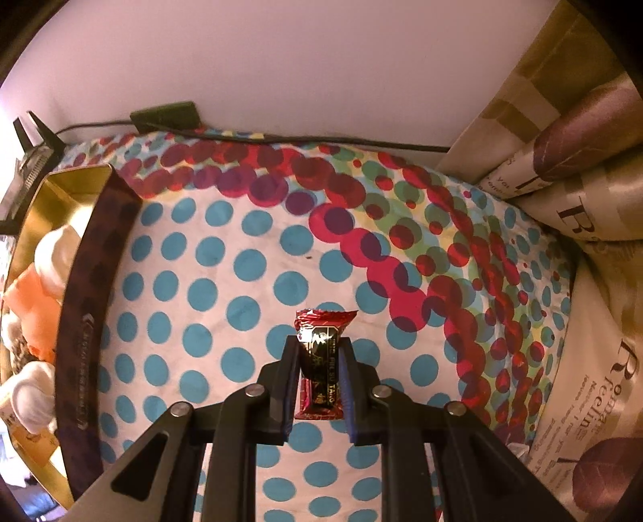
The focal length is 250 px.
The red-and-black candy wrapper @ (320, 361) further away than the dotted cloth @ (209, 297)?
No.
